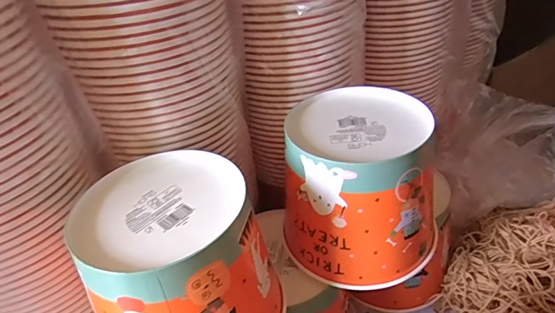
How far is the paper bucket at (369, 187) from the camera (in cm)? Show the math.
Endpoints: (360, 86), (360, 290)
Physical size ~ 19.8 cm
Size in pixels = 290 - 86 = 204 px
Focal length ~ 390 px
Depth = focal length * physical size / size in pixels = 390 * 19.8 / 204 = 37.9 cm
